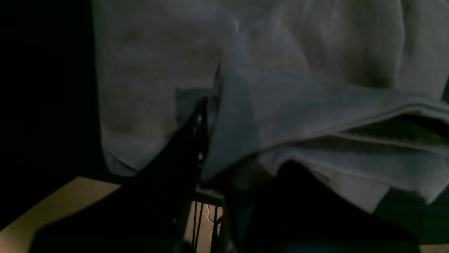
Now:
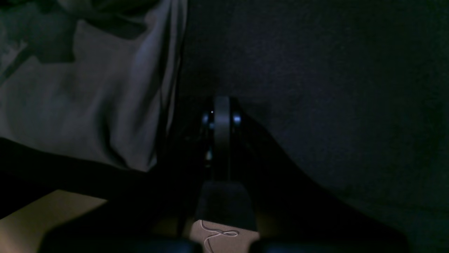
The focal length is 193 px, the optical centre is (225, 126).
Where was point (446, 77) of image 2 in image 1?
out of view
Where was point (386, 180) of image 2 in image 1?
out of view
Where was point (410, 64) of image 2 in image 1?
out of view
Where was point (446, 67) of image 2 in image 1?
out of view
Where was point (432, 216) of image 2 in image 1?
out of view
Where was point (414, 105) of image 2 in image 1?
out of view
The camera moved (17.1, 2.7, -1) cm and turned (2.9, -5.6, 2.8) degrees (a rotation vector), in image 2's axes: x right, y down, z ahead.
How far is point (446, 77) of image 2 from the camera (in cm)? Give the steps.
In image 1: out of view, so can't triangulate
Estimated depth ≈ 12.0 cm
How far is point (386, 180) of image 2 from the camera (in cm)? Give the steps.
In image 1: out of view, so can't triangulate
Estimated depth ≈ 14.6 cm
